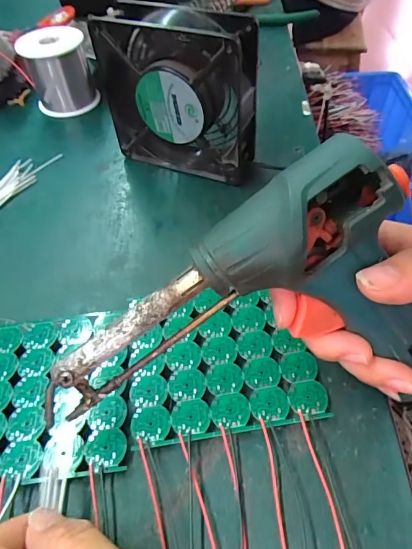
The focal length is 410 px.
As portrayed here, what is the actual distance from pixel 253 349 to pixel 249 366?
0.011 meters

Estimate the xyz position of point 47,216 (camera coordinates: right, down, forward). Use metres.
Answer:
(-0.132, -0.048, 0.339)

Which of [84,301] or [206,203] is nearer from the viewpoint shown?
[84,301]

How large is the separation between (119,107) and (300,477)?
311mm

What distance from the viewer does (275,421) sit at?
0.217 m

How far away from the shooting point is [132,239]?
1.037ft

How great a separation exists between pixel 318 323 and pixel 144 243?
0.162 meters

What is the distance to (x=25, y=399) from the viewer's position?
23.1 cm

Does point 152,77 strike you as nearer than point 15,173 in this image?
Yes

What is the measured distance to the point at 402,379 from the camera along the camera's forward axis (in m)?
0.196

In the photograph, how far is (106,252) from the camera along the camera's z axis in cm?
30.8

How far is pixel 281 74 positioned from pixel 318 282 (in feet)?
1.280

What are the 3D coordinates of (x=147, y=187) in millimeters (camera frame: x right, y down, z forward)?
(-52, -78, 359)

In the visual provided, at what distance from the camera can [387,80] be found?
1.145m

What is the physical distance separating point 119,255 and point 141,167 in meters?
0.109

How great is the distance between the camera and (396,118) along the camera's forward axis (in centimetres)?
103.8

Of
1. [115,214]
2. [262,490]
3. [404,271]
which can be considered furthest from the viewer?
[115,214]

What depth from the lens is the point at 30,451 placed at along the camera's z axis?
8.40 inches

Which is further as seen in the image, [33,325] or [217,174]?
[217,174]

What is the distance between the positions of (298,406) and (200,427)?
5.4 centimetres

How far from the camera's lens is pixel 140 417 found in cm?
22.1

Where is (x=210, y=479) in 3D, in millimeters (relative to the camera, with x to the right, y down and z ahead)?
(3, 104, 208)

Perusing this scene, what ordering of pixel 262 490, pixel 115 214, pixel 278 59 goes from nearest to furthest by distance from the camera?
pixel 262 490 → pixel 115 214 → pixel 278 59
